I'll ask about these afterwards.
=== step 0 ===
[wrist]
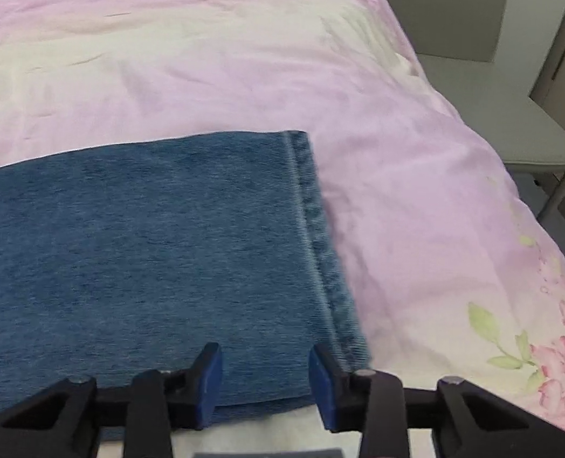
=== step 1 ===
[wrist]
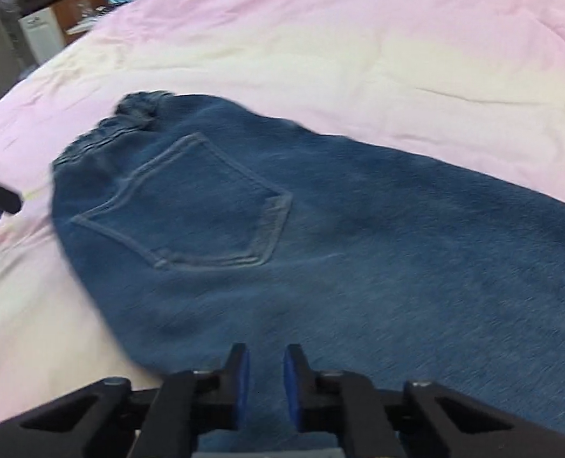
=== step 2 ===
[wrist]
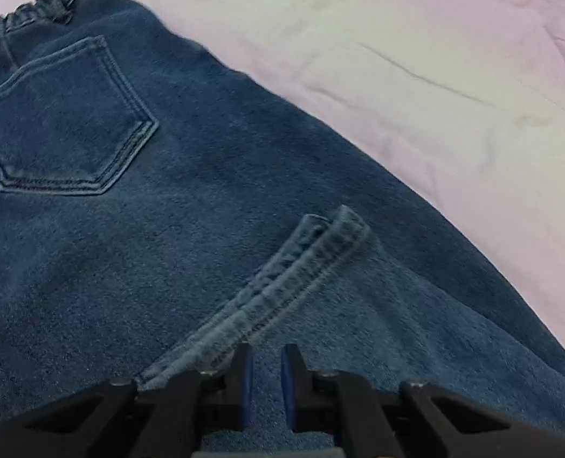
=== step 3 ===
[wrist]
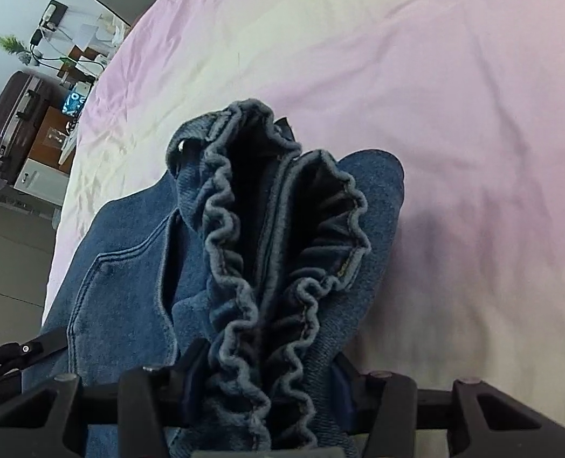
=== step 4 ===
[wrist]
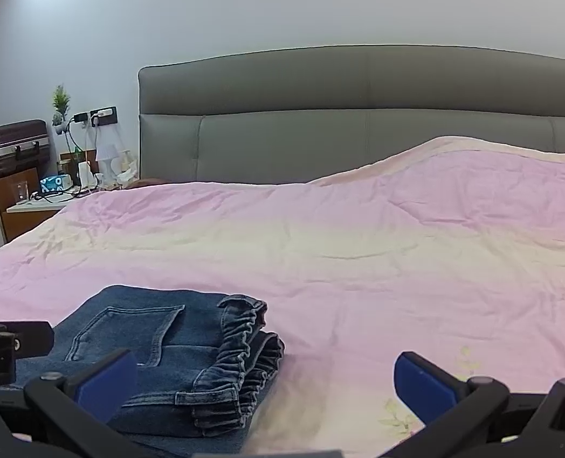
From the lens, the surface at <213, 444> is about 13.1 inches away.
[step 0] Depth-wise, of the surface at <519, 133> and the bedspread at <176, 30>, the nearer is the bedspread at <176, 30>.
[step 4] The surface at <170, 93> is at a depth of 63.3 inches.
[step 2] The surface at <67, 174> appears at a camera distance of 9.6 inches.
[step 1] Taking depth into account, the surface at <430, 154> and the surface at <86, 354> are 12.8 inches apart.
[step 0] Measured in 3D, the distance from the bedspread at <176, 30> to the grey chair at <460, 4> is 29.3 inches.
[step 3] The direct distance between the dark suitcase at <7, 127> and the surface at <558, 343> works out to 82.5 inches.
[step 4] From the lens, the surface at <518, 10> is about 46.9 inches away.
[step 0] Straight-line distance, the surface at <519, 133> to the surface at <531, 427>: 32.8 inches.
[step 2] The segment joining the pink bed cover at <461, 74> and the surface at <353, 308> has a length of 11.3 inches.
